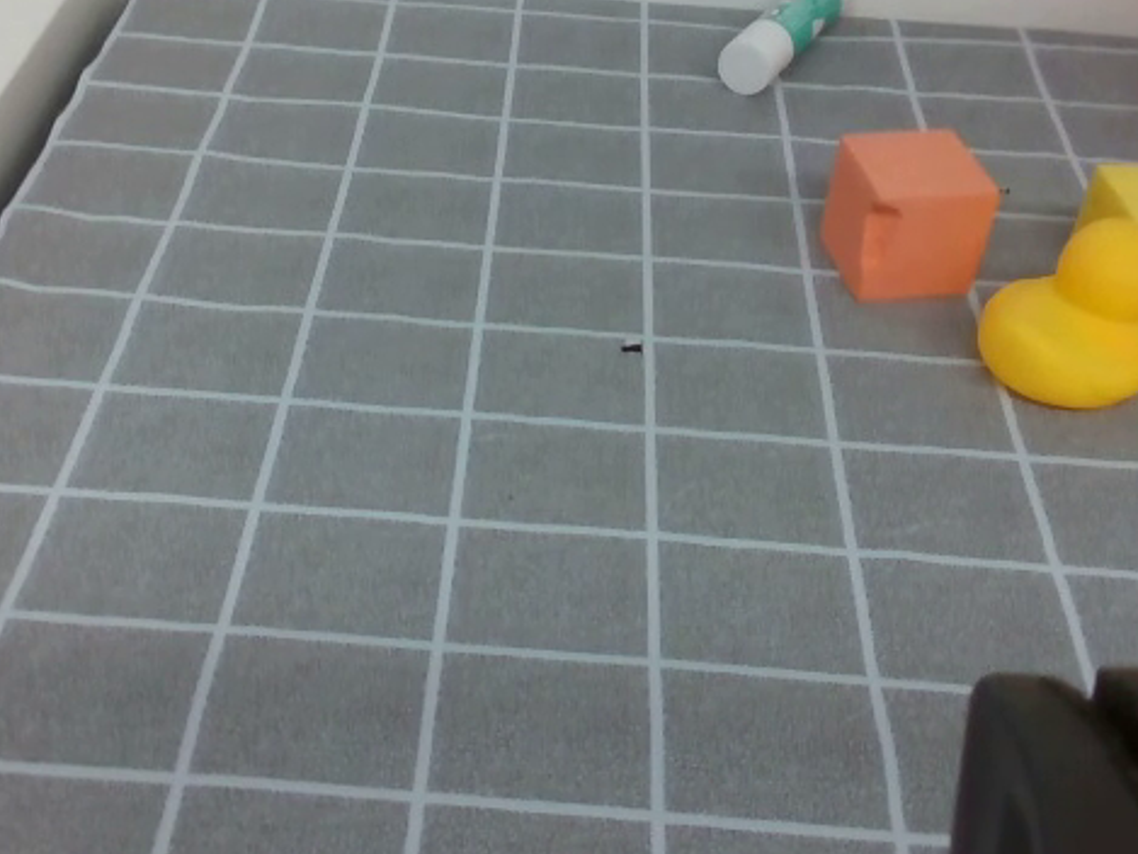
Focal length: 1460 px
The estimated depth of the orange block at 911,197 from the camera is 0.421 m.
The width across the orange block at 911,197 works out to 0.051 m.
